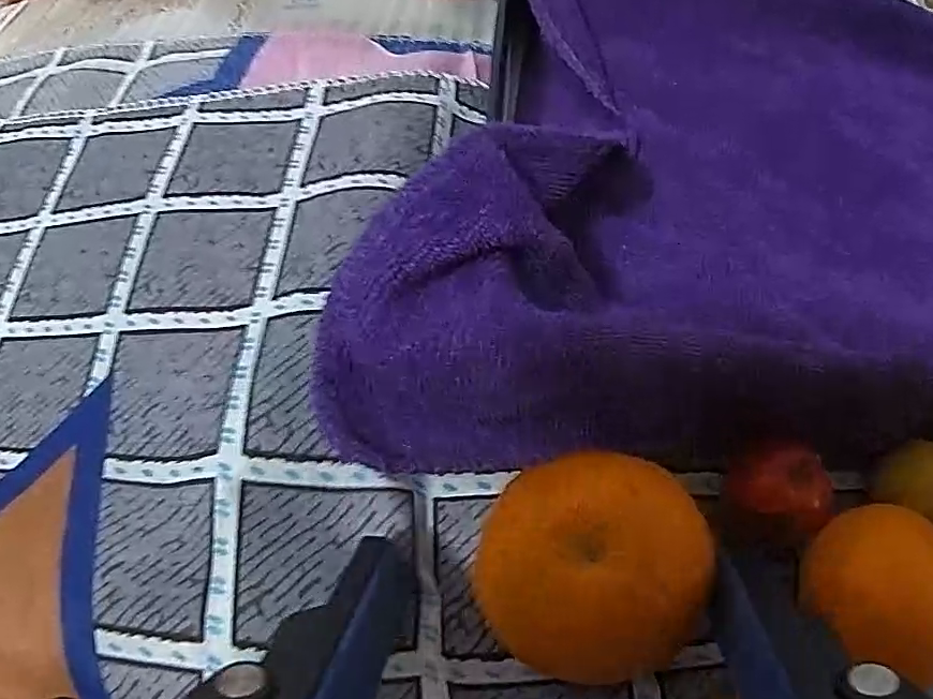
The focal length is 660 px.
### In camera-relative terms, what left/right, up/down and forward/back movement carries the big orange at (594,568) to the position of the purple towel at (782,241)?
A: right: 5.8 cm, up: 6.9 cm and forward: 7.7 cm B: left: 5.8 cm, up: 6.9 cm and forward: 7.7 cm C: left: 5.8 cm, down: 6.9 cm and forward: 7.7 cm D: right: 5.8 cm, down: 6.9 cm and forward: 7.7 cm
A

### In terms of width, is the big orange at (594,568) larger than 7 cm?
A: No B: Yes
A

